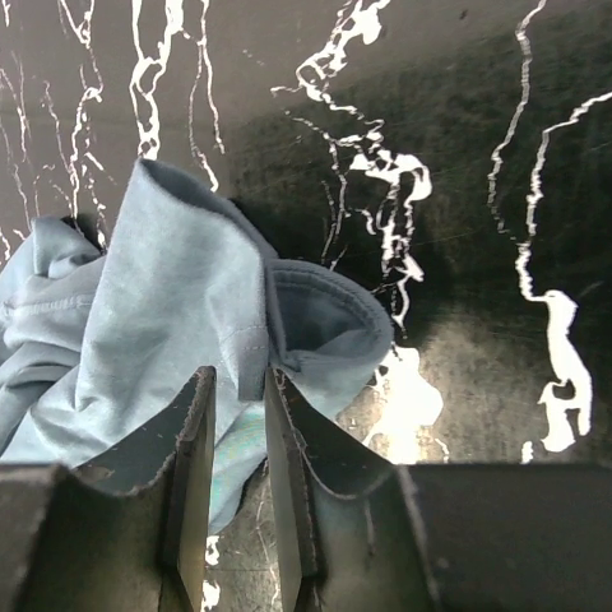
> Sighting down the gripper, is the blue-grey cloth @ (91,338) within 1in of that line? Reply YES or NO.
NO
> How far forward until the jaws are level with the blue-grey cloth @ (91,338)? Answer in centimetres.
Approximately 3.1cm
